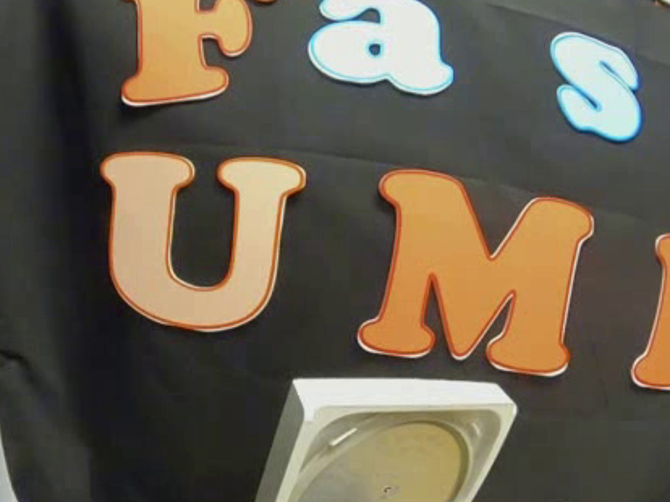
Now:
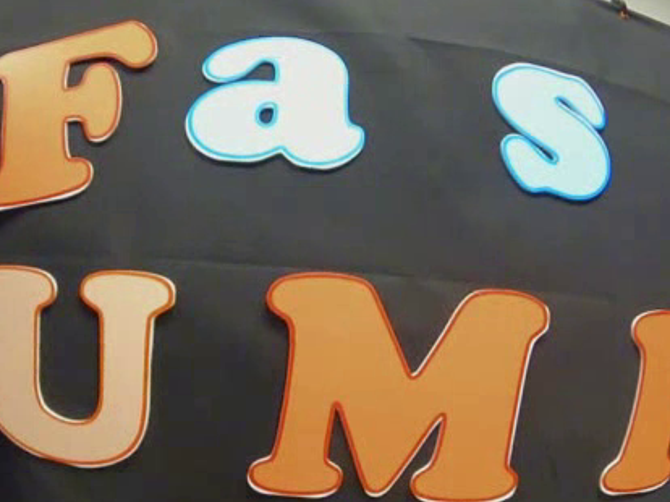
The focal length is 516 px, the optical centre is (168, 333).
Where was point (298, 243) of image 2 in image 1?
[401, 148]
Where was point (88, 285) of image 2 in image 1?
[226, 169]
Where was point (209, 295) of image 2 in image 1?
[330, 182]
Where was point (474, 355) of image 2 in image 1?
[537, 247]
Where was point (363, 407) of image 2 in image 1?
[452, 279]
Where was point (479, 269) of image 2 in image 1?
[541, 182]
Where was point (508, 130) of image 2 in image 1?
[563, 81]
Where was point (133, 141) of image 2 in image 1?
[261, 59]
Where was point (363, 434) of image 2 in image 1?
[452, 303]
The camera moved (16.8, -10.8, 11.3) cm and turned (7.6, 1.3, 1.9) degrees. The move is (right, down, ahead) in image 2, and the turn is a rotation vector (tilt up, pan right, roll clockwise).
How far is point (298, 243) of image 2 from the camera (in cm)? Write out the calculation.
Match in image 1: (401, 148)
Lens distortion: too large to triangulate
Depth by eye ≈ 60.5 cm
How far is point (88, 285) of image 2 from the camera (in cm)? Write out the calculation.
Match in image 1: (226, 169)
Lens distortion: too large to triangulate
Depth by eye ≈ 67.8 cm
